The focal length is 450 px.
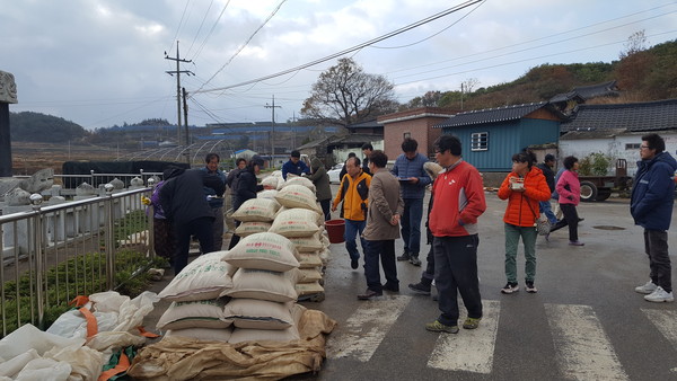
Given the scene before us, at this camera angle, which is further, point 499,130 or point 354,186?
point 499,130

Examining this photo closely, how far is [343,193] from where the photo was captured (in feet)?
21.2

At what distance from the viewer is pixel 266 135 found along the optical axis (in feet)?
231

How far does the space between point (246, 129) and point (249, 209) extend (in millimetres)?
66581

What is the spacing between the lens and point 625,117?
22.0 meters

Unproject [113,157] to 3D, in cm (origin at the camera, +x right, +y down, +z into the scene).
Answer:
(-1841, -272, 3681)

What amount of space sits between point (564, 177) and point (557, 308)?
4429 mm

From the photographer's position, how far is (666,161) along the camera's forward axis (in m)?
4.95

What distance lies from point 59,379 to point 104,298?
1653 mm

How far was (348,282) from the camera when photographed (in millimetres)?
6102

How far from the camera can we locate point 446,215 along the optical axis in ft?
13.5

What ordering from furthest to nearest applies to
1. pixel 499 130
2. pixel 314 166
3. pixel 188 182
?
pixel 499 130
pixel 314 166
pixel 188 182

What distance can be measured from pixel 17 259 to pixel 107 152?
1786 inches

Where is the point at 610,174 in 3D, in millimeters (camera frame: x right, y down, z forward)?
(11533, -692, 19047)

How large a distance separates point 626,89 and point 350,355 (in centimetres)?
4196

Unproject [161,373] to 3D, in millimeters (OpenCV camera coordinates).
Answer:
(-1278, 1327, 3258)

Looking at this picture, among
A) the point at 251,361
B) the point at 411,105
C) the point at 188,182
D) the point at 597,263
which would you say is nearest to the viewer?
the point at 251,361

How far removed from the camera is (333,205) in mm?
6980

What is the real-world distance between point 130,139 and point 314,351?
172 ft

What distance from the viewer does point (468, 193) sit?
4.05 m

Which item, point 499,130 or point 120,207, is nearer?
point 120,207

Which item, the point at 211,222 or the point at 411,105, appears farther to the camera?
the point at 411,105

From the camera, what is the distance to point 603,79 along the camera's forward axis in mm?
45688
